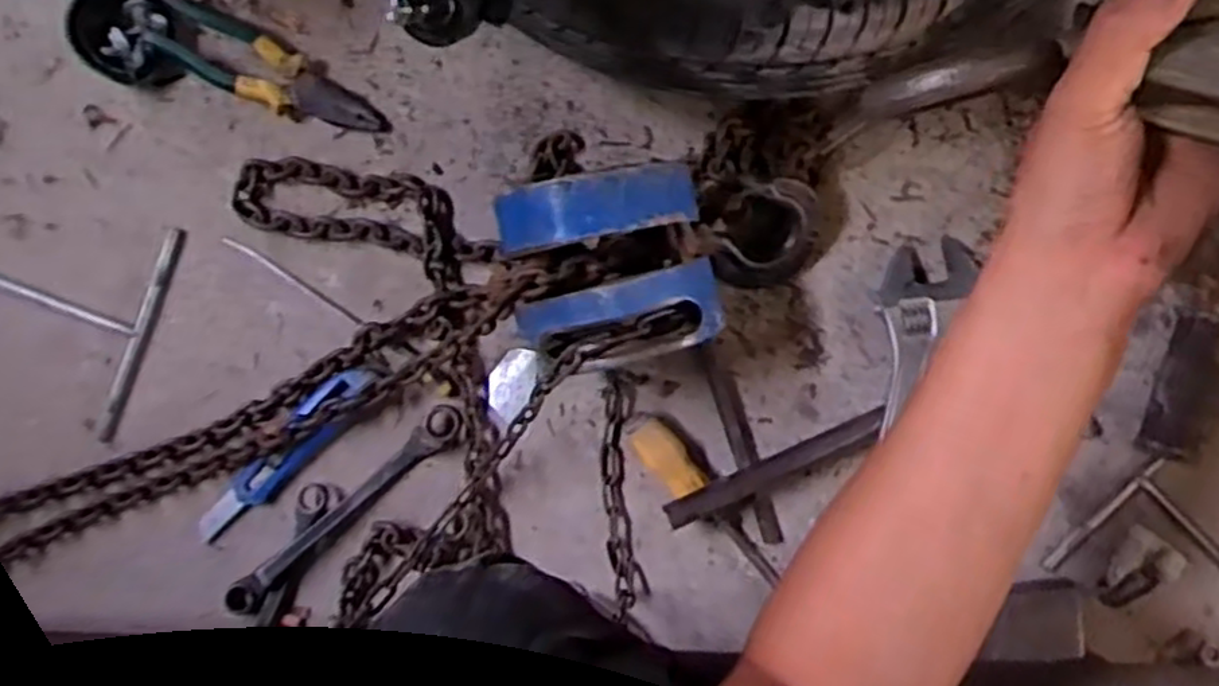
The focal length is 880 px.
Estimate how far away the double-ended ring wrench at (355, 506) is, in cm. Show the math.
Edges: (230, 611), (460, 412)
Physical size across the line of sight ≈ 24.3 cm
Size in the image = √((460 - 230)² + (611 - 412)²) = 304 px
Depth = focal length · physical size / size in the image = 880 · 24.3 / 304 = 70.3 cm
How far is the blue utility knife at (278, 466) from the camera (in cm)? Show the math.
Edges: (198, 534), (374, 368)
Physical size across the line of sight ≈ 19.4 cm
Size in the image = √((374 - 198)² + (534 - 368)²) = 242 px
Depth = focal length · physical size / size in the image = 880 · 19.4 / 242 = 70.5 cm
